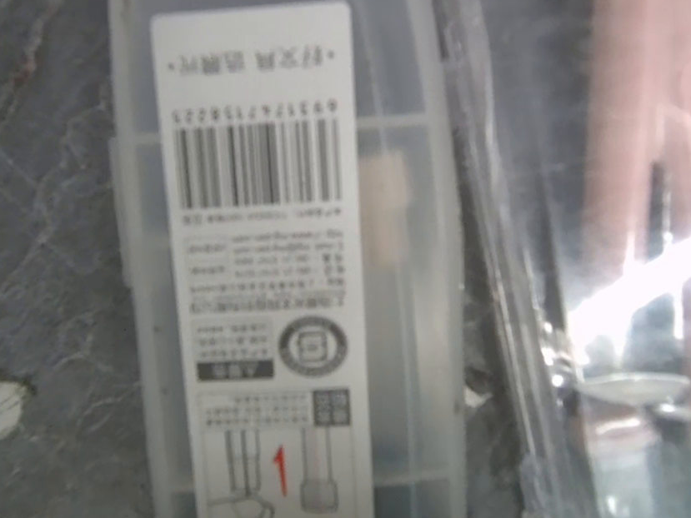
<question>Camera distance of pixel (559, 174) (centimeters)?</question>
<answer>It's 8.4 centimeters away.</answer>
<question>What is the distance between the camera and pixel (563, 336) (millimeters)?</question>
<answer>About 90 millimeters from the camera.</answer>
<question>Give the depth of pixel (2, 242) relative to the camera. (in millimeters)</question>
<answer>Looks like 87 millimeters.</answer>
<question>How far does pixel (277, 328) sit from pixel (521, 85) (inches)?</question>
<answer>About 1.9 inches, straight-line.</answer>
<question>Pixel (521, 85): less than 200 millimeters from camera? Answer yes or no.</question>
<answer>yes</answer>
